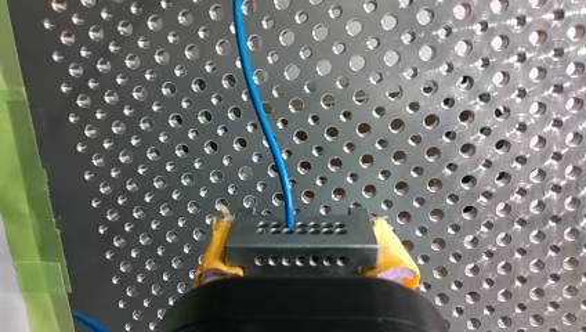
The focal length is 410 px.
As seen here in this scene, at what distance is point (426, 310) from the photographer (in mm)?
80

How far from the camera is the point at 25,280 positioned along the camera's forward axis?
0.319 m

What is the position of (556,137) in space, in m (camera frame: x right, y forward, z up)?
(0.155, 0.247, 0.024)

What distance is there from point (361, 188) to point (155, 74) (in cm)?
15.1

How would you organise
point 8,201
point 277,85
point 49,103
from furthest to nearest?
point 8,201 → point 49,103 → point 277,85

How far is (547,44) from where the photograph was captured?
0.769 feet

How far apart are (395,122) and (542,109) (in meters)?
0.084

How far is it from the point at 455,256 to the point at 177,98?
0.209 meters

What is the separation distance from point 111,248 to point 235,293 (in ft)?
0.836

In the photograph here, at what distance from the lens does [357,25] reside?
244mm

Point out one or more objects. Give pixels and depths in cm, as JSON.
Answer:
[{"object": "connector", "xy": [304, 245], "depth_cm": 10.7}]

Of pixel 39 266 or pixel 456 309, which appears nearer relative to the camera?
pixel 456 309

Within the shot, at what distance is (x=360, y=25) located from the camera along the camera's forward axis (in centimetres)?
24.4

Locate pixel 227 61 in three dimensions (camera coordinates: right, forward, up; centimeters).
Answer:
(-4.2, 25.8, 7.2)

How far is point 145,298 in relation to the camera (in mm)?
310

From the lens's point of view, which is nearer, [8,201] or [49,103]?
[49,103]

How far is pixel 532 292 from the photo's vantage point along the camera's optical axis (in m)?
0.275

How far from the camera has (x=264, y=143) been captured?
10.62 inches
